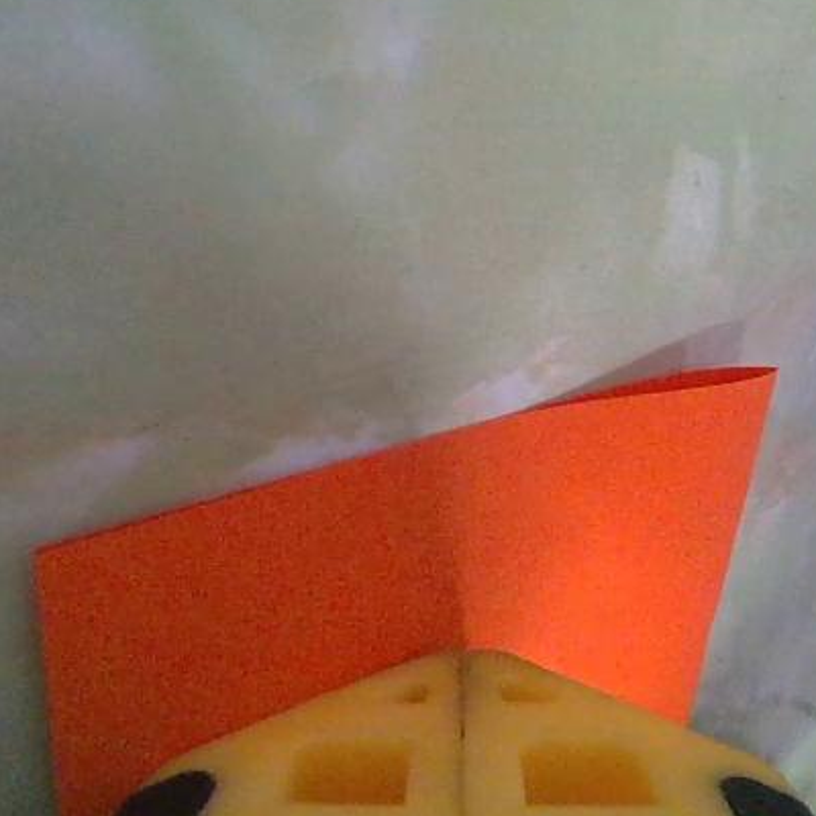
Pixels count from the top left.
Q: Q: fingertip offset to the orange sheet at <559, 535> in gripper frame? A rough figure will do. Tell me briefly.
A: Estimate: 1 centimetre to the right, 1 centimetre up and 1 centimetre forward.
